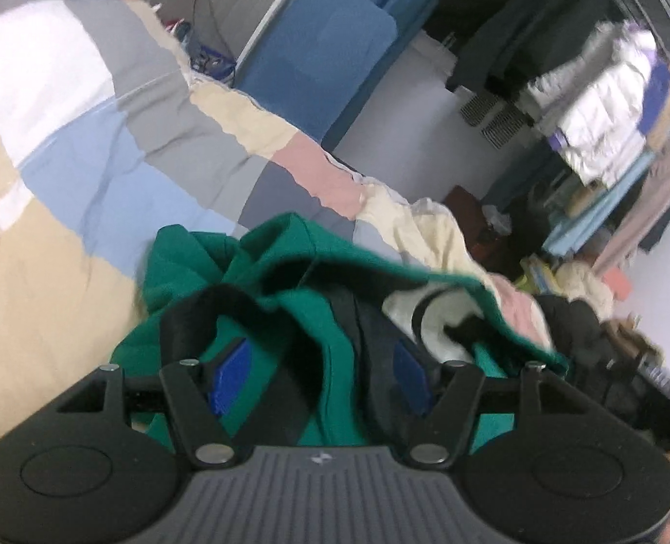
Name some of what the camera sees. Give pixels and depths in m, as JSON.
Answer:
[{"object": "patchwork quilt", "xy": [80, 159], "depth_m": 0.301}]

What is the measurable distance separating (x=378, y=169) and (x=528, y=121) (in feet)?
3.74

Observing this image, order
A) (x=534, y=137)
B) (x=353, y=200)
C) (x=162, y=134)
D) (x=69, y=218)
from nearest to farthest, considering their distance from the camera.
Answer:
(x=69, y=218) < (x=162, y=134) < (x=353, y=200) < (x=534, y=137)

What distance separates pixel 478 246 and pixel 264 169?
186.3 centimetres

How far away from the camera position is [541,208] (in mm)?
1842

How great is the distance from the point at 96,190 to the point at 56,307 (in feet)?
0.47

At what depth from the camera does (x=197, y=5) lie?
91.1 cm

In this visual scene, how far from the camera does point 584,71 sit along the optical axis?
1.15 m

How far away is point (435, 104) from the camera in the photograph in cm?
213.1

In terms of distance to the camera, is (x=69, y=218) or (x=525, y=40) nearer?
(x=69, y=218)

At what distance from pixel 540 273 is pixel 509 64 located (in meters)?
1.18

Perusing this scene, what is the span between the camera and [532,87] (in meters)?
1.35

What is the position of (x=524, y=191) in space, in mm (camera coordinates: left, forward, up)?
(-1328, 2227, 548)

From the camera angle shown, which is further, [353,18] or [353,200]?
[353,18]

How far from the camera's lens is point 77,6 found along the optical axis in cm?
27.0

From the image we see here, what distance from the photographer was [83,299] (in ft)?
0.80

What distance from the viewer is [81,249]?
266mm

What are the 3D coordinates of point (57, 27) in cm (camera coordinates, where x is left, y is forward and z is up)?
(31.4, 24.3, 27.6)
